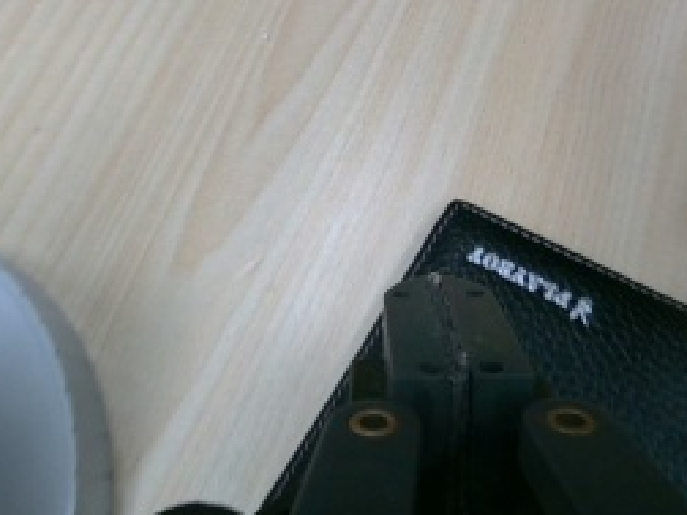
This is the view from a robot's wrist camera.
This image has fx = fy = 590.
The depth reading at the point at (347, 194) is 17.8 cm.
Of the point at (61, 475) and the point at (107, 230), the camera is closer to the point at (61, 475).
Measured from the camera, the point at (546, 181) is 17.2 cm away.
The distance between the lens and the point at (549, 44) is 19.1 cm.
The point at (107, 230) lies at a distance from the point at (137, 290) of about 2.3 cm.
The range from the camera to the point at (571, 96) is 18.2 cm.
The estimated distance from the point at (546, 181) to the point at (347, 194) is 5.9 cm.
